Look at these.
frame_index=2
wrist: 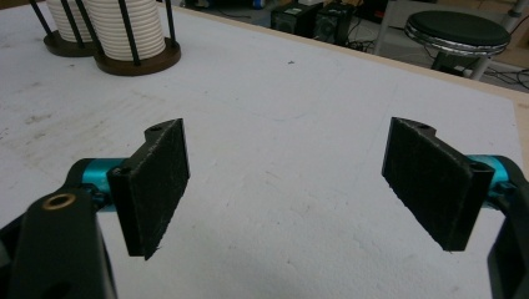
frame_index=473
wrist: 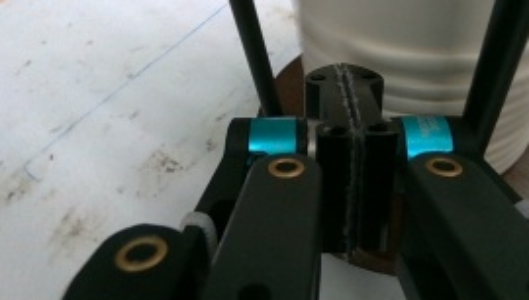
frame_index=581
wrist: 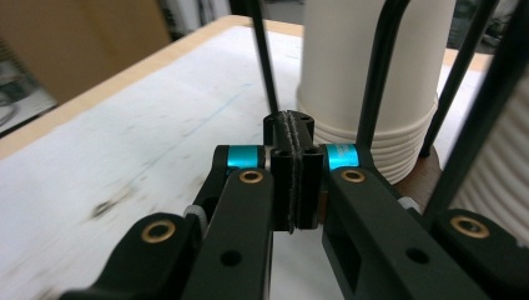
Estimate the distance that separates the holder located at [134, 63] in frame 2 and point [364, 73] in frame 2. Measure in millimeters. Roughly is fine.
286
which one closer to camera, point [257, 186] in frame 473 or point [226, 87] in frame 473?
point [257, 186] in frame 473
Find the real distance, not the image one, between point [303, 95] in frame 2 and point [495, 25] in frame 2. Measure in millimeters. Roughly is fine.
1032
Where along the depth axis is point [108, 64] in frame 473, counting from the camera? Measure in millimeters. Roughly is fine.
211
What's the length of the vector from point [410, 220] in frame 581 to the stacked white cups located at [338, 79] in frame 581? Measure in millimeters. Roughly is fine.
73
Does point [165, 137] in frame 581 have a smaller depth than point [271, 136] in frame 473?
No.
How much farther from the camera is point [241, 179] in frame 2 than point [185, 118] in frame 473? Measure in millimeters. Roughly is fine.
34
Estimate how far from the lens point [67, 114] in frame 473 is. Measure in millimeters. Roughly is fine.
192
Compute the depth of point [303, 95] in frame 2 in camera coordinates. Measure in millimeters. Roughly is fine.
307
